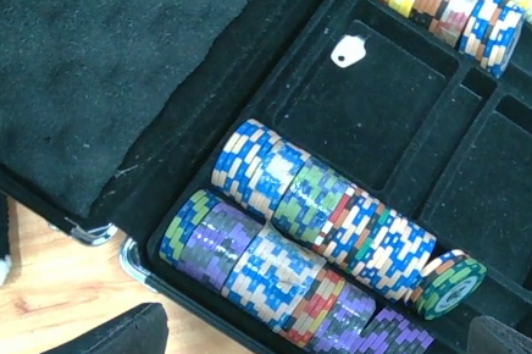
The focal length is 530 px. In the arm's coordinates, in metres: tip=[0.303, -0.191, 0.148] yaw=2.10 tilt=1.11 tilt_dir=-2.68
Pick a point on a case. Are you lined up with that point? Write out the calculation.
Case: at (1, 54)
Where the gripper would land, going straight down: (285, 348)
Offset right in the image: about -0.109 m
Offset up in the image: about 0.094 m
Image right, in the arm's axes = (cos(yaw), sin(yaw)) = (cos(2.10), sin(2.10)) = (-0.505, 0.863)
Image up, in the arm's axes = (-sin(yaw), cos(yaw)) = (-0.863, -0.505)
Move = offset right * image right + offset up * image up = -0.109 * (-0.505, 0.863) + 0.094 * (-0.863, -0.505) = (-0.026, -0.142) m
New position = tip + move = (0.303, -0.191) + (-0.026, -0.142) = (0.277, -0.333) m
Length of the move = sqrt((-0.026)^2 + (-0.142)^2) = 0.144 m
Lined up (within 0.02 m)? 0.144 >= 0.02, so no
